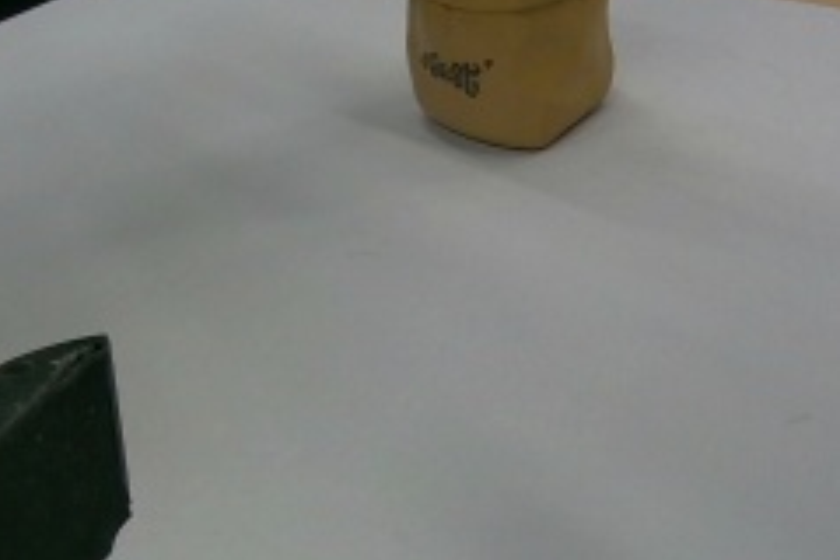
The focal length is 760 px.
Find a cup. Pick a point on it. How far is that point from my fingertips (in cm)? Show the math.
Where the fingertips would meet: at (482, 355), depth ≈ 11.2 cm
Cup: at (509, 12), depth ≈ 26.4 cm
Ahead = object depth - fingertip depth = 26.4 - 11.2 = 15.2 cm
Right of the fingertips ≈ 2.1 cm
Down from the fingertips ≈ -11.0 cm
Straight-line distance = √(ahead² + right² + down²) = √(15.2² + 2.1² + (-11.0)²) = 18.9 cm
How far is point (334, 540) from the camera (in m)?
0.190
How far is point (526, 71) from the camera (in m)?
0.279
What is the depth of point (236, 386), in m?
0.236
